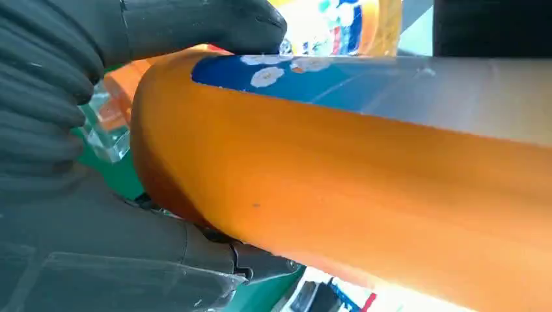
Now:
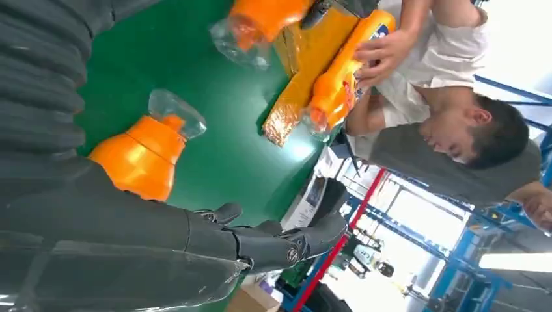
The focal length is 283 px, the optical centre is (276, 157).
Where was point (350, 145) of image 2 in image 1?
hidden
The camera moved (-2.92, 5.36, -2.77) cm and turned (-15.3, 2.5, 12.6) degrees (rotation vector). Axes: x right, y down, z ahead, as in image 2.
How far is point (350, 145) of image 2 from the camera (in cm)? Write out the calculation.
Same point in image 1: hidden, so can't triangulate
Depth ~ 101.2 cm
